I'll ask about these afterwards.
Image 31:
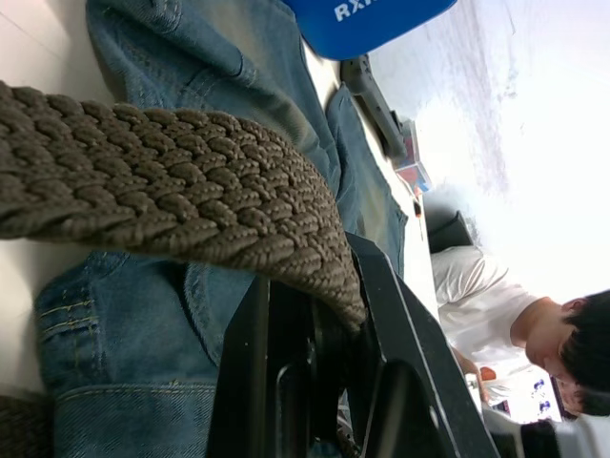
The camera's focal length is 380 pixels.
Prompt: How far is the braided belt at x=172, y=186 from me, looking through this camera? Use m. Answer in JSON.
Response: {"value_m": 0.054}

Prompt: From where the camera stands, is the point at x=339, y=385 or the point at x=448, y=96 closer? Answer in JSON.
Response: {"value": "point at x=339, y=385"}

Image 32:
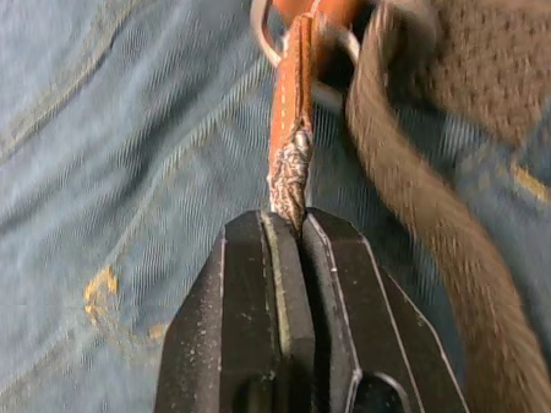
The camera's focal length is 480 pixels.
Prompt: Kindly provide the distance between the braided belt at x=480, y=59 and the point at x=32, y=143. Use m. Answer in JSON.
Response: {"value_m": 0.172}

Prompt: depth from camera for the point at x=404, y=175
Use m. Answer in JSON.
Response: {"value_m": 0.103}

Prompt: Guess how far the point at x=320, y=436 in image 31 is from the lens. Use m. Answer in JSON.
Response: {"value_m": 0.061}

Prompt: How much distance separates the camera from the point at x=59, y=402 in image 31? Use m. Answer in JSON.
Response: {"value_m": 0.112}

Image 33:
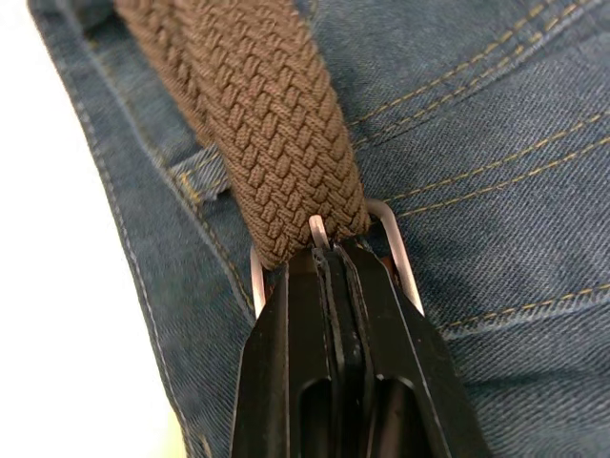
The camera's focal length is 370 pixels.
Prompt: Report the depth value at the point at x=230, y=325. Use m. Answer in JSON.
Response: {"value_m": 0.104}

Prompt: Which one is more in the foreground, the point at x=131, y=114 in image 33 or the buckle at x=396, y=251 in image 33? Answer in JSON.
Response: {"value": "buckle at x=396, y=251 in image 33"}

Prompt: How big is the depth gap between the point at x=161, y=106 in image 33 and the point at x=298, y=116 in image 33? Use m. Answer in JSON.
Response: {"value_m": 0.036}

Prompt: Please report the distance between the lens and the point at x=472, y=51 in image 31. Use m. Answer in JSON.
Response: {"value_m": 0.611}

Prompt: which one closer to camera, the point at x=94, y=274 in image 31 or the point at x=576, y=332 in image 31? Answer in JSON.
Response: {"value": "point at x=94, y=274 in image 31"}

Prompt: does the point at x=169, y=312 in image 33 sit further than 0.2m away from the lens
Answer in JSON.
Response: {"value": false}

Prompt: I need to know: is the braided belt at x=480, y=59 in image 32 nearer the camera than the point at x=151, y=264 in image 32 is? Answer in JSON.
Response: {"value": true}

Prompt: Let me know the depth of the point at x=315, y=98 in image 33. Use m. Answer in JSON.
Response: {"value_m": 0.086}

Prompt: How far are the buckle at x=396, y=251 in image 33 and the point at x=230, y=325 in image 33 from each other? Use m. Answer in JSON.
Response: {"value_m": 0.050}

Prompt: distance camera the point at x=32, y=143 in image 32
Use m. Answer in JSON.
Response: {"value_m": 0.196}

